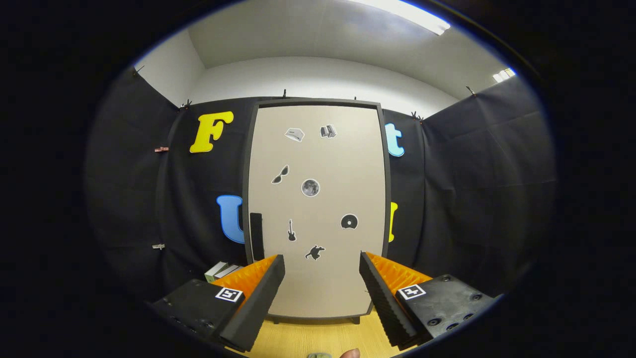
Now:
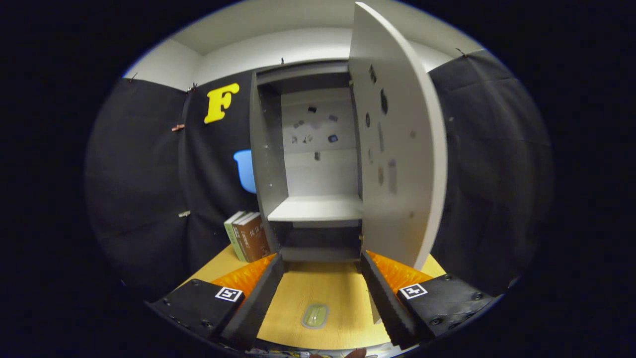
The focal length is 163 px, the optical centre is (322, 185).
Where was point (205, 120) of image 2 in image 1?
[191, 149]
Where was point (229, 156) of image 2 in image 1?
[211, 198]
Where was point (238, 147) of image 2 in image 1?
[222, 190]
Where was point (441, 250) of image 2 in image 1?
hidden
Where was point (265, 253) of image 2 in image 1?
hidden
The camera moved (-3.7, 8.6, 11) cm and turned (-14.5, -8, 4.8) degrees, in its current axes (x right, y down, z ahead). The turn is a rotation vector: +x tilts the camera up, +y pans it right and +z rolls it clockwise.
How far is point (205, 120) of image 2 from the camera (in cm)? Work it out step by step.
Match in image 1: (191, 149)
Lens distortion: too large to triangulate
Estimated depth ≈ 81.3 cm
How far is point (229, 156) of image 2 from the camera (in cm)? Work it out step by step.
Match in image 1: (211, 198)
Lens distortion: too large to triangulate
Estimated depth ≈ 88.2 cm
